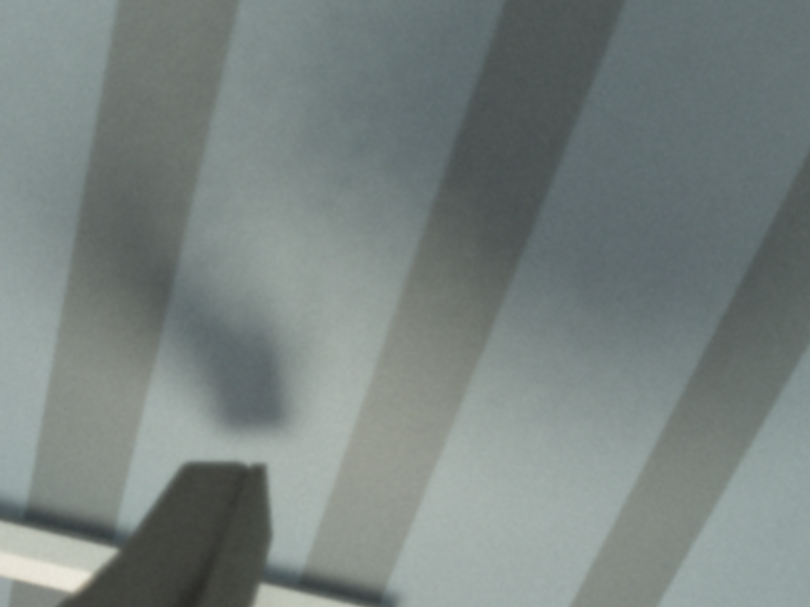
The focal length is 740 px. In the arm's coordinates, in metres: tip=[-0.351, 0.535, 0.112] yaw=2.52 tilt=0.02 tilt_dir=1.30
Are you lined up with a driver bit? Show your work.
Driver bit: at (86, 552)
Where the gripper would land: (552, 430)
Error right in the image: about -0.072 m
Error up in the image: about -0.017 m
Image right, in the arm's axes = (cos(yaw), sin(yaw)) = (cos(2.52), sin(2.52)) = (-0.813, 0.582)
Image up, in the arm's axes = (-sin(yaw), cos(yaw)) = (-0.582, -0.813)
Move = error right * image right + error up * image up = -0.072 * (-0.813, 0.582) + (-0.017) * (-0.582, -0.813) = (0.068, -0.028) m
Target = tip + move = (-0.351, 0.535) + (0.068, -0.028) = (-0.283, 0.507) m
Distance to move = sqrt(0.068^2 + (-0.028)^2) = 0.074 m
Lined up (within 0.02 m)? 0.074 >= 0.02, so no
